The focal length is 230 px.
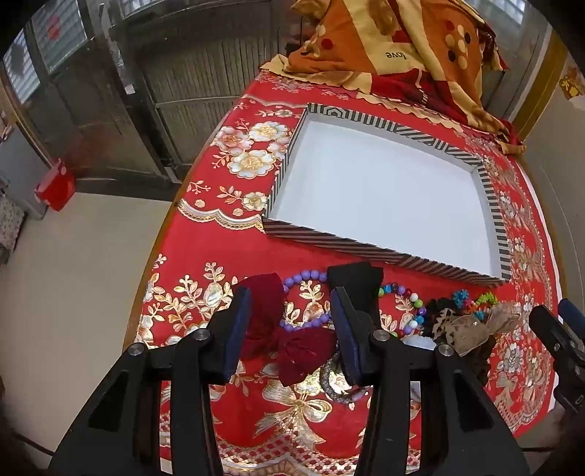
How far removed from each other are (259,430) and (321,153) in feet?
1.138

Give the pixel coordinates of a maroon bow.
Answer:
(292,348)

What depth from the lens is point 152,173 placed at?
117.7 cm

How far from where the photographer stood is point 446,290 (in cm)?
21.8

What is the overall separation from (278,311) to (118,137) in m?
1.310

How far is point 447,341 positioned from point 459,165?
1.022 ft

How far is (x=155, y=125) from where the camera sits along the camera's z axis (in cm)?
92.3

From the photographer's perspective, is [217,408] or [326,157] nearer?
[217,408]

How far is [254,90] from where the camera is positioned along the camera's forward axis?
378mm

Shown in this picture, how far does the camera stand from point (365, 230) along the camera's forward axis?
249mm

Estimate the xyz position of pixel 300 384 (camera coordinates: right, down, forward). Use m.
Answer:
(0.010, 0.137, 0.181)

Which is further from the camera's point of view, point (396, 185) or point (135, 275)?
point (135, 275)

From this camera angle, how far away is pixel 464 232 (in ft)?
0.820

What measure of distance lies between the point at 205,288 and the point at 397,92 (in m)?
0.533

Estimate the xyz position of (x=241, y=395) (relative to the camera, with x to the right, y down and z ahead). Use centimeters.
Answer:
(-4.6, 14.9, 17.5)

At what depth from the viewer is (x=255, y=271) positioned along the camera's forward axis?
23.0cm

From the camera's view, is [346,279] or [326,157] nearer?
[346,279]

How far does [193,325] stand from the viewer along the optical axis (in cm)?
20.3
